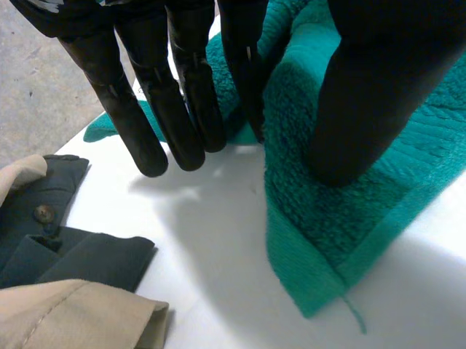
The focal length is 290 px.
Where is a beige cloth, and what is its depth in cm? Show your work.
Position in the image: (30, 169)
Edges: (10, 164), (23, 184)
Span in pixels = sqrt((23 - 10)^2 + (184 - 164)^2) = 24 px
True span: about 2.0 cm
Depth = focal length * true span / span in pixels = 290 * 2.0 / 24 = 24.2 cm
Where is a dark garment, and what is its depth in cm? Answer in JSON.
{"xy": [41, 251], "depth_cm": 17.9}
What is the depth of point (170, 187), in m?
0.202
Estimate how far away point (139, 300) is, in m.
0.118
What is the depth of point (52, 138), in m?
0.542
